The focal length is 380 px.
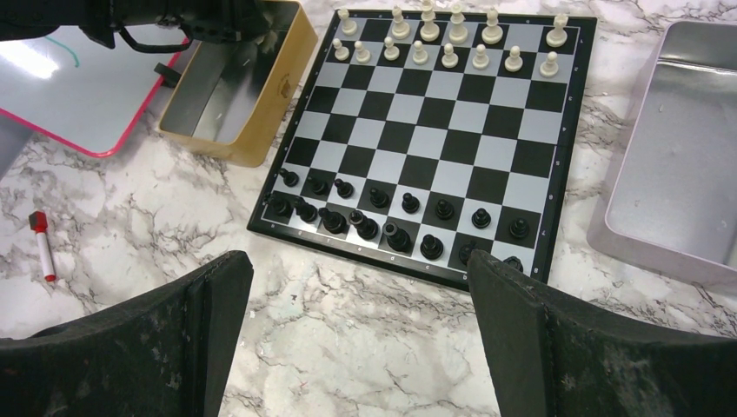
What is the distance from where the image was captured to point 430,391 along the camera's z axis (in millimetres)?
305

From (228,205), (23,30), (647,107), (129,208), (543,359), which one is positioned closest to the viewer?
(543,359)

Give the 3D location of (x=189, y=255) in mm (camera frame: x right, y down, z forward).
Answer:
(-198, 50, 413)

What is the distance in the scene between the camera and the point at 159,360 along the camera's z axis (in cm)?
8.6

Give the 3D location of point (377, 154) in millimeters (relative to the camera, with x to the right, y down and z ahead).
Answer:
(7, -55, 371)

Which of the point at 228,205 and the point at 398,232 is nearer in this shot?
the point at 398,232

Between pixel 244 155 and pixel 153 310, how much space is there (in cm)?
33.8

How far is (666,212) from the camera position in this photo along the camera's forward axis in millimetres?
300

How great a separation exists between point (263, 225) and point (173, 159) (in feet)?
0.591

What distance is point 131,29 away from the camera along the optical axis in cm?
46.5

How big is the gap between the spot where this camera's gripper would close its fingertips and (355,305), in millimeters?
207

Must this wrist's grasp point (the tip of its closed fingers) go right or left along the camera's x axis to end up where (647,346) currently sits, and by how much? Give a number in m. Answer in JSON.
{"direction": "right", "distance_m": 0.044}

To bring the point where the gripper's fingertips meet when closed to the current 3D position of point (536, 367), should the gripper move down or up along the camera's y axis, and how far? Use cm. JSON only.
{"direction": "down", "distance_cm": 1.8}

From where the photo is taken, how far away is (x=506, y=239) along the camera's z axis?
31.2cm

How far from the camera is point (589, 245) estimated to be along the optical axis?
0.308 m

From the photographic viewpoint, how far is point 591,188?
1.058 ft

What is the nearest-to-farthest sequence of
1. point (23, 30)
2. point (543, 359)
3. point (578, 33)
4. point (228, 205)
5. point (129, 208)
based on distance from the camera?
point (543, 359)
point (23, 30)
point (578, 33)
point (228, 205)
point (129, 208)

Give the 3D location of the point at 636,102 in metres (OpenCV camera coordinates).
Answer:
(0.217, -0.088, 0.304)

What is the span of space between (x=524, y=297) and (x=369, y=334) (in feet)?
0.844

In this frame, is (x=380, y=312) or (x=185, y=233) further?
(x=185, y=233)

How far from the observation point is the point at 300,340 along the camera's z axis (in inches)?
13.70

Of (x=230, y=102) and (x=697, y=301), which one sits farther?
(x=230, y=102)

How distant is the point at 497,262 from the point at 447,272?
0.646ft

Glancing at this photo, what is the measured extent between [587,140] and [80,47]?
565 mm

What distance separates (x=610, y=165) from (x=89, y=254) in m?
0.571

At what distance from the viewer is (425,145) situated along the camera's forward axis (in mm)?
359

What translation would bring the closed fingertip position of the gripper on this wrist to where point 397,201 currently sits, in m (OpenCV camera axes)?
(0.030, -0.027, 0.199)
